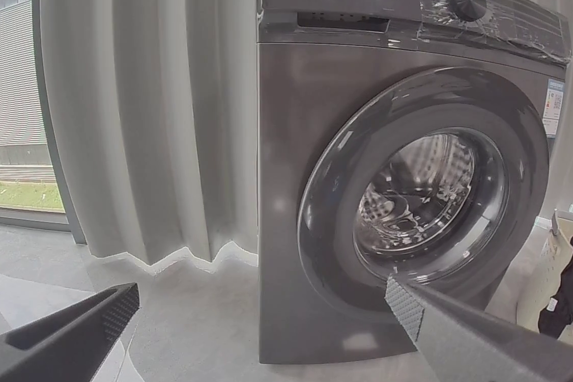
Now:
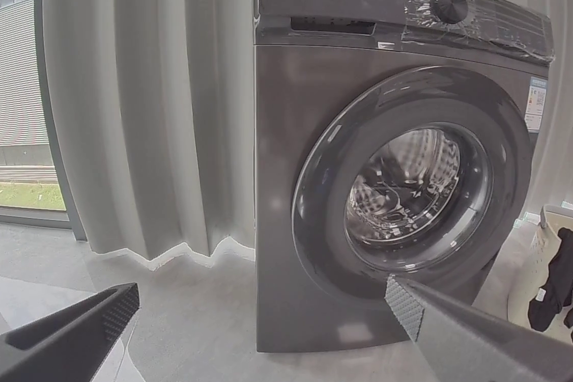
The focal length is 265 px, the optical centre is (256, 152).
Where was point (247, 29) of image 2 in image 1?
[250, 28]
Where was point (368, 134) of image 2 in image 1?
[380, 140]
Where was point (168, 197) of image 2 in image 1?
[169, 201]
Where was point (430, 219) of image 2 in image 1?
[441, 227]
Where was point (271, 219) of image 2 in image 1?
[275, 223]
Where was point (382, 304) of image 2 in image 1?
[388, 314]
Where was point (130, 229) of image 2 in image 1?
[130, 233]
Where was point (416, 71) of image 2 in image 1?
[431, 72]
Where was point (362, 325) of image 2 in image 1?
[367, 335]
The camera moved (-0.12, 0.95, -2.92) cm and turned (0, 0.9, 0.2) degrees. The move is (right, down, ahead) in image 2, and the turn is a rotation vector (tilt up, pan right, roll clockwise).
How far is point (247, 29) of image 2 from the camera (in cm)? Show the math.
Same point in image 1: (250, 28)
Lens distortion: too large to triangulate
Estimated depth ≈ 70.5 cm
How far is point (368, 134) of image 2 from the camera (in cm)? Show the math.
Same point in image 1: (380, 140)
Lens distortion: too large to triangulate
Estimated depth ≈ 36.1 cm
